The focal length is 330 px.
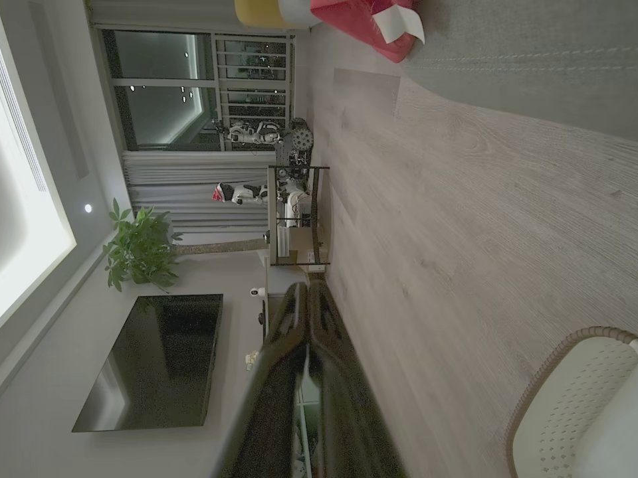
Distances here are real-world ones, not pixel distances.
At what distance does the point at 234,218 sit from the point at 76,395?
2.387 metres

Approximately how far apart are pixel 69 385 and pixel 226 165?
2.610 meters

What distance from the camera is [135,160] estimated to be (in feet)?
12.723

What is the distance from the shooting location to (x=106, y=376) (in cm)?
245.6

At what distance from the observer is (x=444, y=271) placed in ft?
3.138

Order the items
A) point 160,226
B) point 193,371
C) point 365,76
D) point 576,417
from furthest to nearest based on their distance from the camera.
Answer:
1. point 160,226
2. point 193,371
3. point 365,76
4. point 576,417

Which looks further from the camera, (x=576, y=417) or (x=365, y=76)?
(x=365, y=76)

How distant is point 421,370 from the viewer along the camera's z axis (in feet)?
3.691

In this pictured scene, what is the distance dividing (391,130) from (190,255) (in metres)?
3.032

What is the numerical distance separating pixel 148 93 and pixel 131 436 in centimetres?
347.7

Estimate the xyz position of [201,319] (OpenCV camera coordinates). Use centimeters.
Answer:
(-104.3, 71.8, 290.0)

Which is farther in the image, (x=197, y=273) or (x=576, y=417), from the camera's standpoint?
(x=197, y=273)

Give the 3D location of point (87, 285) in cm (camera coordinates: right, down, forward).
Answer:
(-242.2, 49.3, 336.1)

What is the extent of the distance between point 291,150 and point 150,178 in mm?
1848

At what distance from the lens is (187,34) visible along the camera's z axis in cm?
347.1

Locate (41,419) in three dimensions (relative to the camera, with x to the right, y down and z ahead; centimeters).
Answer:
(-192.7, 126.1, 218.1)

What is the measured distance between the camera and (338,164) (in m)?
2.220

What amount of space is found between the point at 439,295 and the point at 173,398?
210.6 centimetres

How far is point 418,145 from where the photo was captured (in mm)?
1088

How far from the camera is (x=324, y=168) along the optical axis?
2690mm

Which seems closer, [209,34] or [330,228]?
[330,228]

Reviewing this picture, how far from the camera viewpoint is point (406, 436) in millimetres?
1279

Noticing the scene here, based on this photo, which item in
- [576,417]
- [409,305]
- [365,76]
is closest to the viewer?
[576,417]
